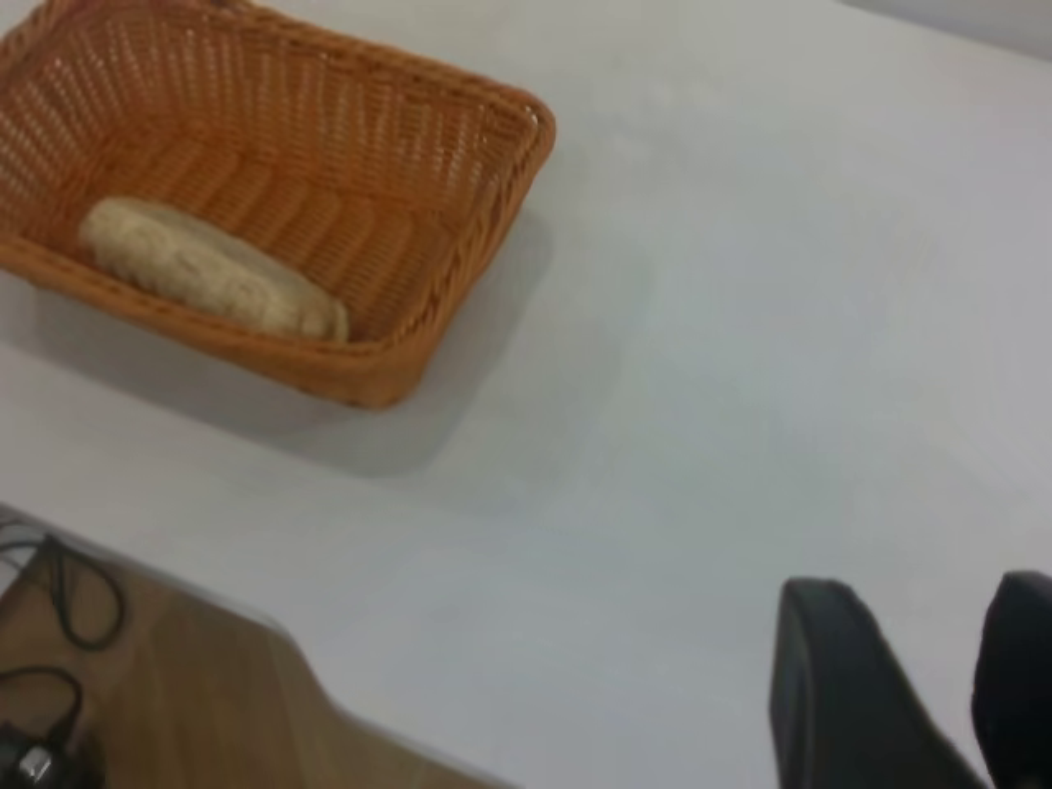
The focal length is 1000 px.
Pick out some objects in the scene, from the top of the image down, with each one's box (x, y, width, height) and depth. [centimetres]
brown wicker basket: [0, 0, 556, 406]; 57.3 cm
beige bread loaf: [81, 197, 267, 143]; 48.1 cm

